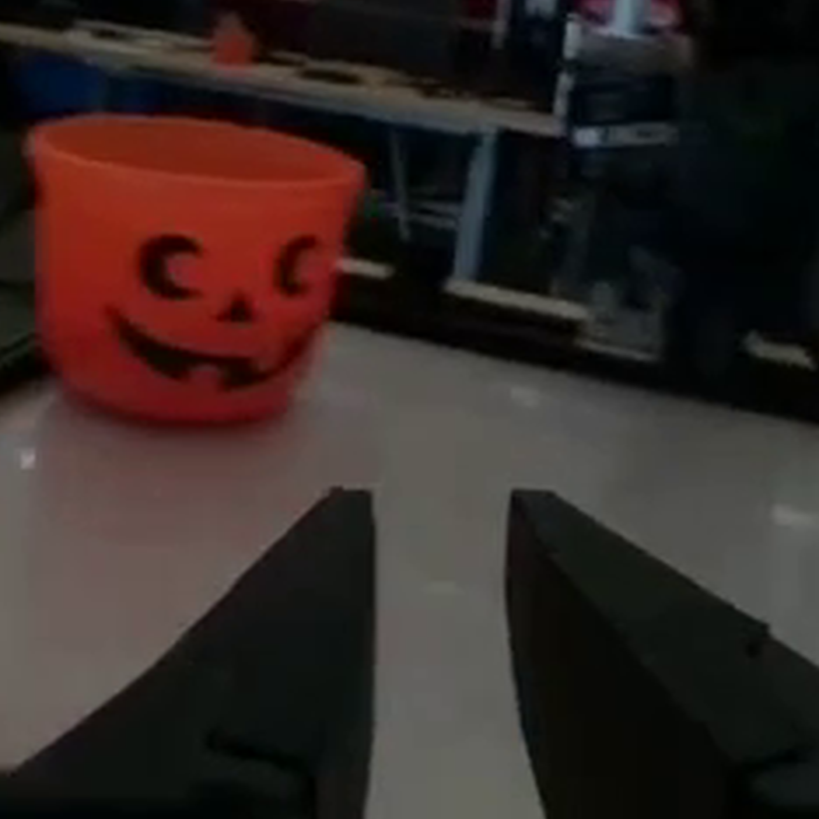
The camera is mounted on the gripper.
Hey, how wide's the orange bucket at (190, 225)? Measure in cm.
About 14.7 centimetres
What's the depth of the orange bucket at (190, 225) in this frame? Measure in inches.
About 20.7 inches
